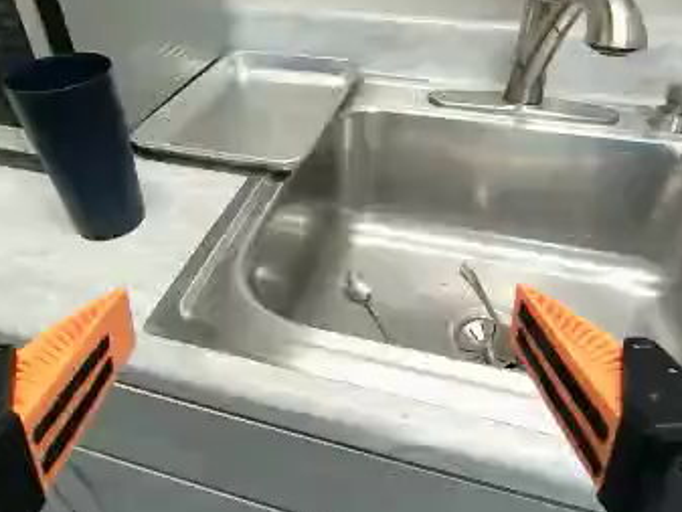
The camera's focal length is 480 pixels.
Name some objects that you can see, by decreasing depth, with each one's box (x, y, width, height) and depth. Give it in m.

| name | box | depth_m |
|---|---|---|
| metal tray | [132, 51, 226, 119] | 0.709 |
| metal spoon | [342, 269, 51, 75] | 0.700 |
| dark blue cup | [4, 53, 140, 188] | 0.398 |

